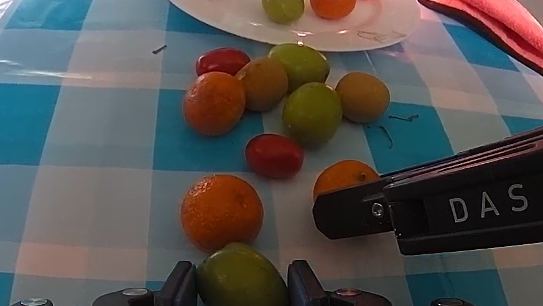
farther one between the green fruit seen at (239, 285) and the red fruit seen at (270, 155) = red fruit
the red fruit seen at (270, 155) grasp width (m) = 0.028
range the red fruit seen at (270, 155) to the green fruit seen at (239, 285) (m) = 0.088
